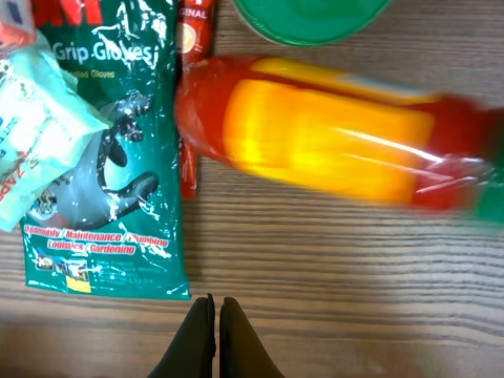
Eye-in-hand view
Is it a move to the right to line the TCP up with the bottle seen at x=356, y=137? Answer yes or no. yes
What's the left-right separation from the fingertips to the green container seen at x=297, y=22, in cm? right by 3.0
From the camera's perspective on the wrist, up or down to point at the green container seen at x=297, y=22? up
